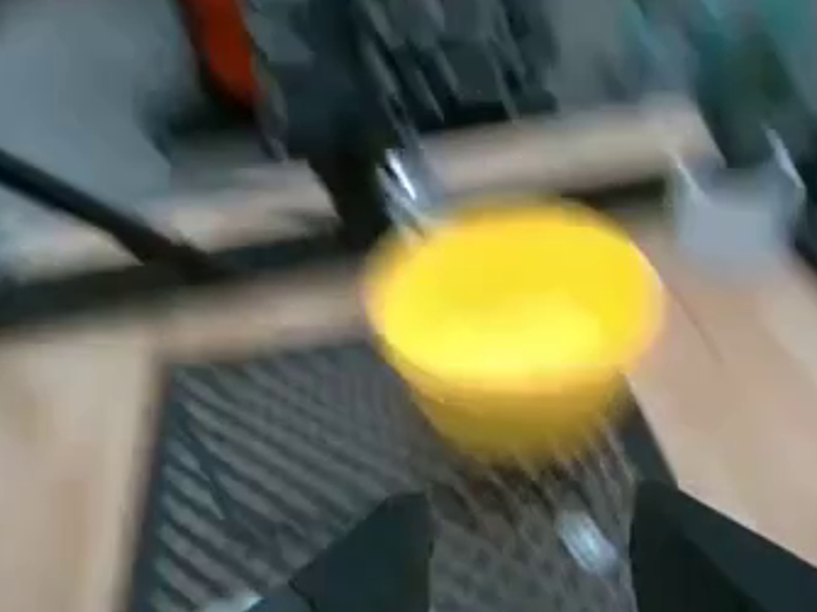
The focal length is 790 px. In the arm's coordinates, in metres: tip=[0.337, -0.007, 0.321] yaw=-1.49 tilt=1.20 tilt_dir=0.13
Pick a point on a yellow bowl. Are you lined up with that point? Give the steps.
Yellow bowl: at (513, 320)
Spot straight below the gripper: below the picture
Error right in the picture ~ 0.001 m
Error up in the picture ~ 0.191 m
Picture right, in the arm's axes = (cos(yaw), sin(yaw)) = (cos(-1.49), sin(-1.49)) = (0.081, -0.997)
Picture up, in the arm's axes = (-sin(yaw), cos(yaw)) = (0.997, 0.081)
Move = error right * picture right + error up * picture up = 0.001 * (0.081, -0.997) + 0.191 * (0.997, 0.081) = (0.191, 0.014) m
New position = tip + move = (0.337, -0.007) + (0.191, 0.014) = (0.528, 0.007) m
Length of the move = sqrt(0.191**2 + 0.014**2) = 0.192 m
Lined up (within 0.02 m)? 0.192 >= 0.02, so no
